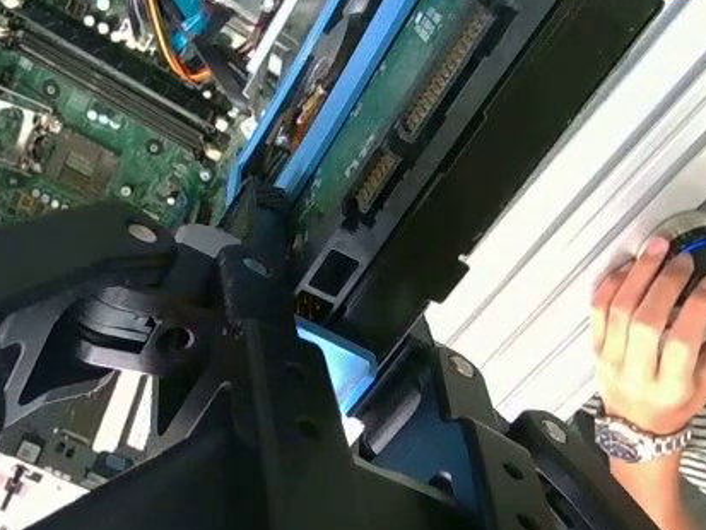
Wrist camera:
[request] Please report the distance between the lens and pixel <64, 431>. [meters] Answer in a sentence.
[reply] Looking through the camera, pixel <64, 431> is about 0.421 m away.
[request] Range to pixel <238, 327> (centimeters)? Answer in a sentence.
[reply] Seen from the camera, pixel <238, 327> lies at a depth of 9.7 cm.
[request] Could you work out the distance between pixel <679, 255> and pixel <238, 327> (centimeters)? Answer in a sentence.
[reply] The Euclidean distance from pixel <679, 255> to pixel <238, 327> measures 46.1 cm.
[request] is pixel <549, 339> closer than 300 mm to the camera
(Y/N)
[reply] N
